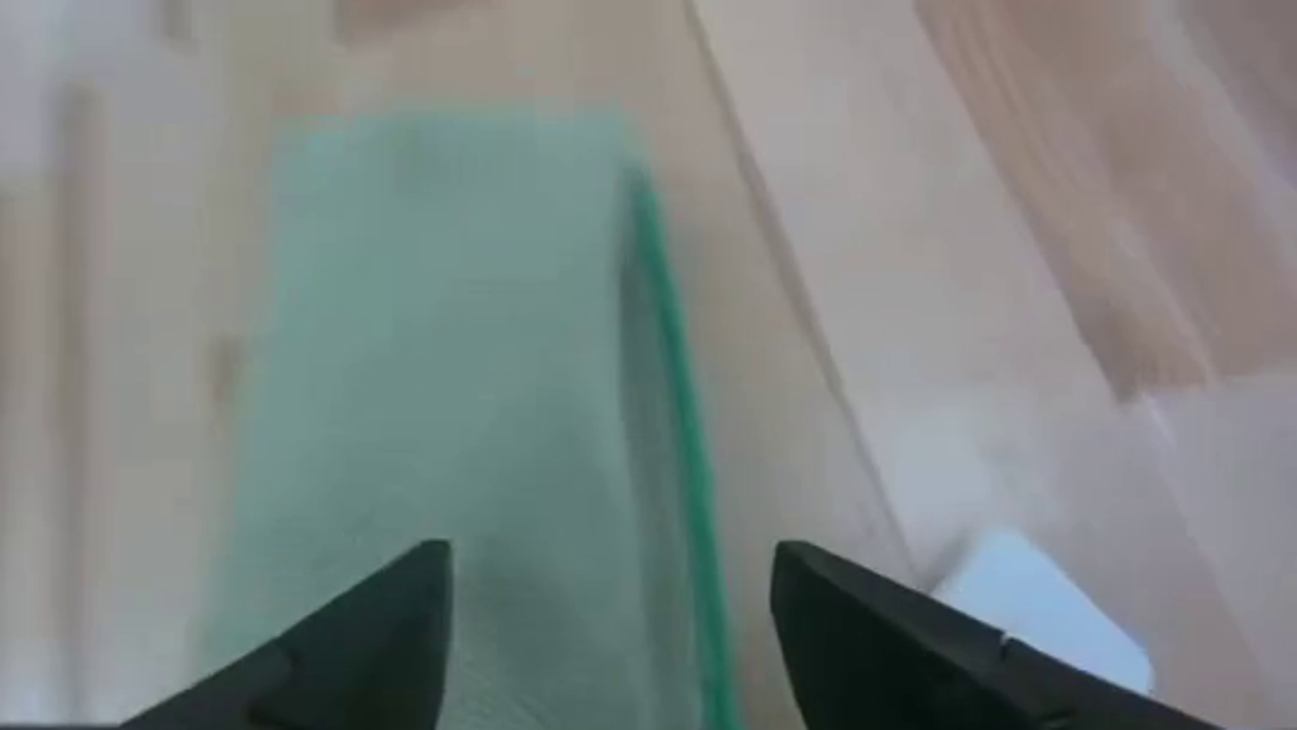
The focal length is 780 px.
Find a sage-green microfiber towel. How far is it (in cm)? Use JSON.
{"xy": [465, 415], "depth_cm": 16.4}
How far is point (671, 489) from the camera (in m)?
0.150
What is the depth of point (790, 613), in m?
0.100
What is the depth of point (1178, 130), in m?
0.151
